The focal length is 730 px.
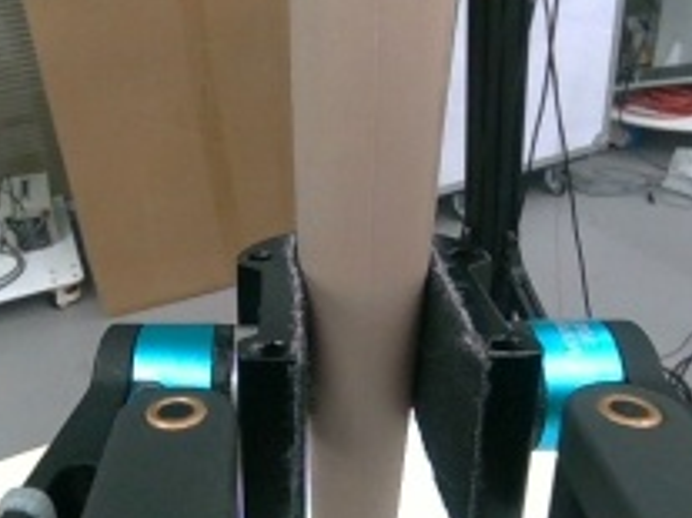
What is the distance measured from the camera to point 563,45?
2.26 m

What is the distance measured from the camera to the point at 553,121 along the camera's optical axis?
2.35m

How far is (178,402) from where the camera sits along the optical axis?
0.07 metres

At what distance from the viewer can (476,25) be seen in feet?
4.25

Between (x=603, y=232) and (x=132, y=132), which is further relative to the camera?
(x=603, y=232)

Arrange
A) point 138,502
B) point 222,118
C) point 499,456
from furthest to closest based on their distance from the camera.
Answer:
point 222,118
point 499,456
point 138,502

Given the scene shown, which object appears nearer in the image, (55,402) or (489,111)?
(489,111)

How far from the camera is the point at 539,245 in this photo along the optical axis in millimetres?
2195

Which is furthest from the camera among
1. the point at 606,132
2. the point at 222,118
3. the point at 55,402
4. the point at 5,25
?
the point at 606,132

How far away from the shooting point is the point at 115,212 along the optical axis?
1853 millimetres

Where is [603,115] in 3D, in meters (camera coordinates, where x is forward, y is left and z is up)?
(2.480, -0.838, 0.473)

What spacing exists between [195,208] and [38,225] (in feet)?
1.91

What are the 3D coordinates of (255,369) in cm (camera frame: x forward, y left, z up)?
(7.8, 1.0, -1.2)

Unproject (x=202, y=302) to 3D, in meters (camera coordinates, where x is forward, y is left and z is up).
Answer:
(2.010, 0.406, -0.122)

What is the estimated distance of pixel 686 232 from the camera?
2.21 metres

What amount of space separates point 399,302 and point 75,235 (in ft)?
7.30

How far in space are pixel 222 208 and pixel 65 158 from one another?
0.42 meters

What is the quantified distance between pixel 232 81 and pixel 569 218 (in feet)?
3.75

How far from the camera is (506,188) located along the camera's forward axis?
4.688 ft

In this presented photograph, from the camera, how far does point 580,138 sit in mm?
2483

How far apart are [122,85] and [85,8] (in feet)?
0.63

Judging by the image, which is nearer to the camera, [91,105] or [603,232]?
[91,105]

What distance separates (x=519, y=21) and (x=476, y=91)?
0.455 ft
